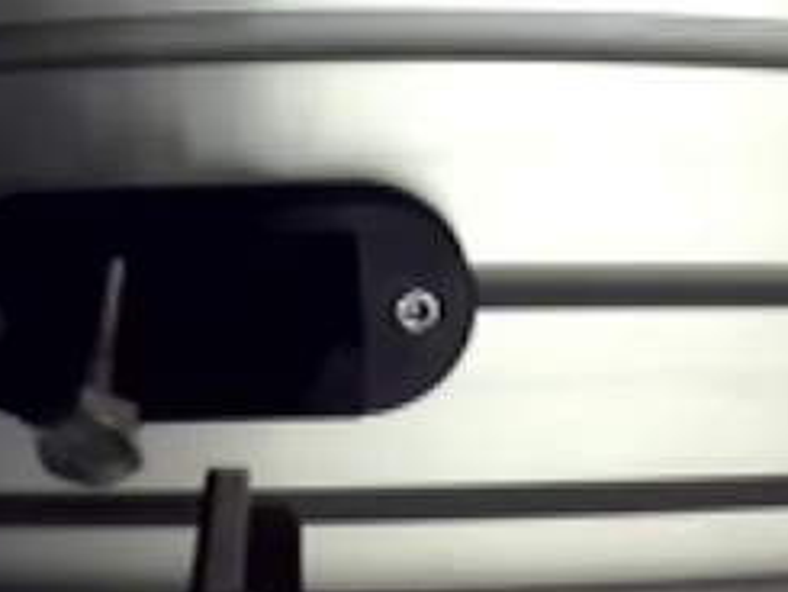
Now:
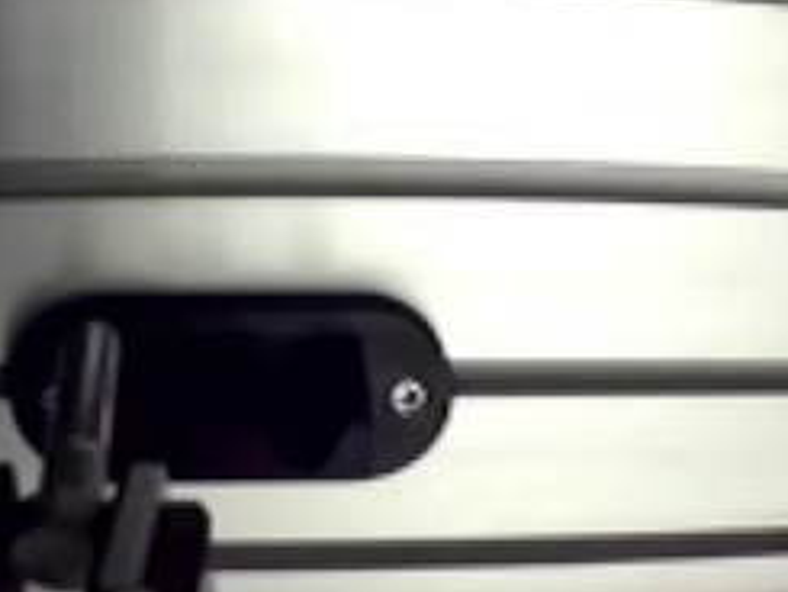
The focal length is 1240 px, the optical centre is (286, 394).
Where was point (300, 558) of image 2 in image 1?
[295, 508]
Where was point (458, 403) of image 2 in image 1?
[482, 319]
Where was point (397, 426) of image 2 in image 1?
[405, 347]
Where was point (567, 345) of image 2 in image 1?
[617, 245]
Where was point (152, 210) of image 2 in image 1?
[100, 86]
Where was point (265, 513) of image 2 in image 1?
[248, 455]
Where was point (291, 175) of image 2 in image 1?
[263, 37]
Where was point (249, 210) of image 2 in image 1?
[218, 82]
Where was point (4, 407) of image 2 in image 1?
out of view
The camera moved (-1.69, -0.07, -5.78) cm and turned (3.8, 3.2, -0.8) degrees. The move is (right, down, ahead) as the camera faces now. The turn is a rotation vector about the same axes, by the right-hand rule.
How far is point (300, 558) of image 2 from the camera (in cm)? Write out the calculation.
In image 1: (295, 508)
Lens distortion: small
With the camera's turn undone = (295, 508) rotated by (-3.8, -3.2, 0.8) degrees = (223, 591)
Disparity in x = 223 − 300 = -77 px
Pixels from centre = 223 − 286 = -63 px
Depth = (focal length × move right − pixels from centre × move ahead) / disparity = (1240 × (-1.69) − (-63) × (-5.78)) / (-77) = (-2095.6 − 364.14) / (-77) = -2459.74 / (-77) = 31.9 cm
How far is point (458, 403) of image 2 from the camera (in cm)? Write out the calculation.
In image 1: (482, 319)
Lens distortion: small
With the camera's turn undone = (482, 319) rotated by (-3.8, -3.2, 0.8) degrees = (412, 404)
Disparity in x = 412 − 458 = -46 px
Pixels from centre = 412 − 286 = 126 px
Depth = (focal length × move right − pixels from centre × move ahead) / disparity = (1240 × (-1.69) − 126 × (-5.78)) / (-46) = (-2095.6 − (-728.28)) / (-46) = -1367.32 / (-46) = 29.7 cm
